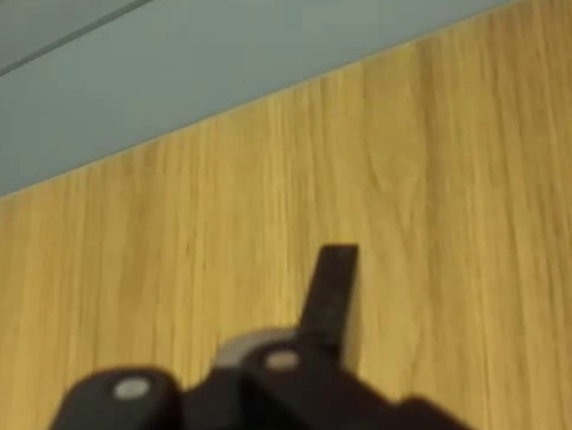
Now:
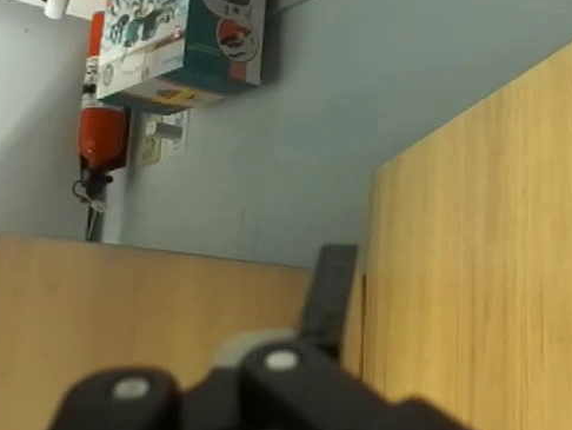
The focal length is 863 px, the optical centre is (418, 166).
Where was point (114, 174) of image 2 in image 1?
out of view
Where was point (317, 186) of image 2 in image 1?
out of view
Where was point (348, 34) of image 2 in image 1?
[10, 125]
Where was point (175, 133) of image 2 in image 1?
out of view
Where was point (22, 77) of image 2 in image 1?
out of view
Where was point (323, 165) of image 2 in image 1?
out of view
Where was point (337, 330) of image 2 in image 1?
on the gripper
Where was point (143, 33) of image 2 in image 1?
out of view
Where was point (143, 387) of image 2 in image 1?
on the gripper
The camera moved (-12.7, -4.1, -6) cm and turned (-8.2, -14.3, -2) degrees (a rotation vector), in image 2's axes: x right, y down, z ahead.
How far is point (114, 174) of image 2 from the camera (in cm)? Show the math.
In image 1: out of view, so can't triangulate
Depth ≈ 167.1 cm
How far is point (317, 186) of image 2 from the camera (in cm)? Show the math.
In image 1: out of view, so can't triangulate
Depth ≈ 122.9 cm
